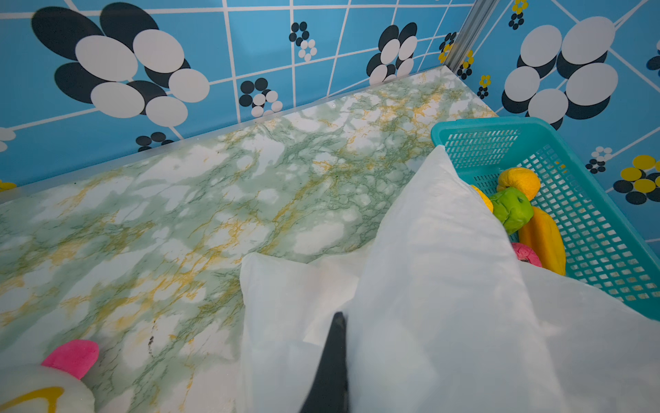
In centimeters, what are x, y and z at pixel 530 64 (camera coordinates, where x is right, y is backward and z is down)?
(44.3, -55.1, -28.0)

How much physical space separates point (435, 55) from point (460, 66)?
0.342 ft

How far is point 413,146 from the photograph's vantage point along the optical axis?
1.596 feet

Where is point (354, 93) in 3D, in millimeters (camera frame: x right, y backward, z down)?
(25, -532, -209)

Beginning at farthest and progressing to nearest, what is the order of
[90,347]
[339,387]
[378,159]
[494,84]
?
[494,84] > [378,159] > [90,347] > [339,387]

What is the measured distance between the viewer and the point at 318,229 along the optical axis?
0.366 m

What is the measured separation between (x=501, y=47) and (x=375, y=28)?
35.4cm

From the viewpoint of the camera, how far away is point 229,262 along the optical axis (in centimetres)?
32.1

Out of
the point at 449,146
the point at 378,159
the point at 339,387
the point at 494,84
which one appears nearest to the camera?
the point at 339,387

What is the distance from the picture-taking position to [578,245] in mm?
387

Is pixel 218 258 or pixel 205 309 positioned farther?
pixel 218 258

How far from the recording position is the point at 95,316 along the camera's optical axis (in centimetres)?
26.9

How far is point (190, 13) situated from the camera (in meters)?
0.302

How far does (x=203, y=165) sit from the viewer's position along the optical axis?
1.254 ft

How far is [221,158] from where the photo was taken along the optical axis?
394 mm

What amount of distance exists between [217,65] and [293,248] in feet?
0.964

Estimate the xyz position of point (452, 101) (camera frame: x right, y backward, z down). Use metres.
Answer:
(0.272, -0.581, -0.208)

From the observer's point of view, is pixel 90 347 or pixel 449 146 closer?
pixel 90 347

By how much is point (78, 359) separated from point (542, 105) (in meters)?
0.884

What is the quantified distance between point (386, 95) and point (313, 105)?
0.177 m

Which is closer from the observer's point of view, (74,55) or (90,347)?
(90,347)

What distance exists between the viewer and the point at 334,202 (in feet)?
1.288

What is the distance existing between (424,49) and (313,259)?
561mm
